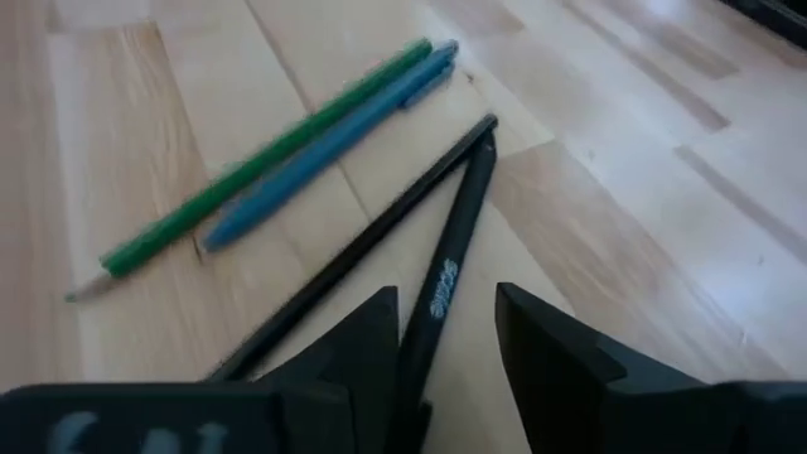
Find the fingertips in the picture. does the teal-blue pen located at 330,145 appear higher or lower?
The teal-blue pen located at 330,145 is higher in the picture.

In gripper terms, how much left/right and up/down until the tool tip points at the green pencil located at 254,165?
Move the gripper 6.5 cm left and 2.8 cm up.

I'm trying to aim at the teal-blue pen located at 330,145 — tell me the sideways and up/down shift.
Jog 3.9 cm left and 3.3 cm up.

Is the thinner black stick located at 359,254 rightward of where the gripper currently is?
No.

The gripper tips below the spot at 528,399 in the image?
No.

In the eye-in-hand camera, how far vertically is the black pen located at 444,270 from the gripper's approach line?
Nudge it 0.2 cm up.

